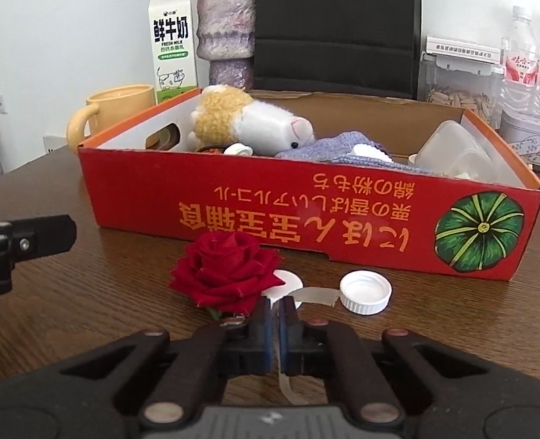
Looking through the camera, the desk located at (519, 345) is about 164 mm away.
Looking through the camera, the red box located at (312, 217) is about 226 mm away.
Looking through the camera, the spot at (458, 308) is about 196 mm away.
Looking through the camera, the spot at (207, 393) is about 67 mm away.
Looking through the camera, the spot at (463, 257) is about 212 mm away.
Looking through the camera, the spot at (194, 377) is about 67 mm away.
